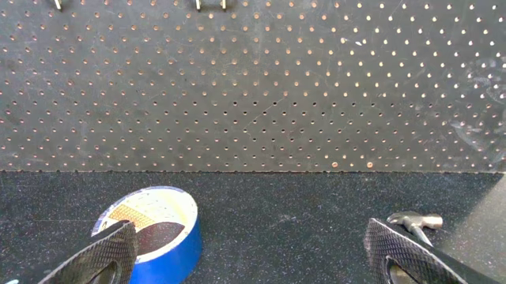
Operator: Still short of the hammer after the jaws advance 0.06 m straight ahead? Write 1 for yes and 0 for no.
Robot: 1
Operator: Still short of the tape roll after the jaws advance 0.3 m straight ahead? Write 1 for yes and 0 for no.
Robot: 0
Operator: Relative to the gripper, how far over to the left or right is the hammer in metres?
Robot: 0.165 to the right
Operator: Sideways move to line up with the tape roll, please. (in metres)
Robot: 0.102 to the left
